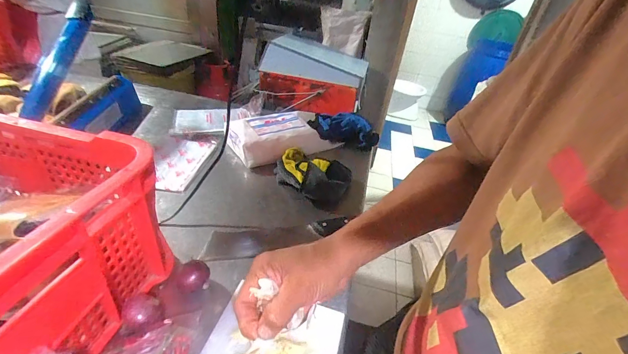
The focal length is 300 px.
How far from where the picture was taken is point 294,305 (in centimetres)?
27.0

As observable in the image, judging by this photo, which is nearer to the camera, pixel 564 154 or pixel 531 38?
pixel 564 154

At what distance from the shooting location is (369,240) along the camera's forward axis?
326mm

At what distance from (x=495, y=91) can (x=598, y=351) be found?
0.23m

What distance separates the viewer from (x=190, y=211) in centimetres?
54.7

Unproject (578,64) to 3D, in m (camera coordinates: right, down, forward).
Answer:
(0.188, -0.080, 0.217)

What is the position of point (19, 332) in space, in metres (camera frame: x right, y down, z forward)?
(-0.244, 0.128, 0.252)

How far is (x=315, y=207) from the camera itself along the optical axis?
1.957ft

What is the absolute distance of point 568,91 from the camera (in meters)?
0.22

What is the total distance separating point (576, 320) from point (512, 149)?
0.445 ft

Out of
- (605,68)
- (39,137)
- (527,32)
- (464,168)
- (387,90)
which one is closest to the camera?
(605,68)

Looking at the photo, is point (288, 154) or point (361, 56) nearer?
point (288, 154)

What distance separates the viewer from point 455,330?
0.836 ft

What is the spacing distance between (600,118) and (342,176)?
451mm

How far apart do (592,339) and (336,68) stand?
1377 mm

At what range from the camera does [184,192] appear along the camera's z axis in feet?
1.94

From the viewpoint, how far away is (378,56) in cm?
159.8

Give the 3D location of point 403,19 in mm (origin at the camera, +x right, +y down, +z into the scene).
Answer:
(451, -799, 1543)

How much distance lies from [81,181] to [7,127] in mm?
103

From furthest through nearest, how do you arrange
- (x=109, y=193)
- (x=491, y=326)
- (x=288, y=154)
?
(x=288, y=154), (x=109, y=193), (x=491, y=326)

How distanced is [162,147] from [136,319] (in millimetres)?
432

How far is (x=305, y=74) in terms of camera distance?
1428mm

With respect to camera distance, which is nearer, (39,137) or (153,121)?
(39,137)
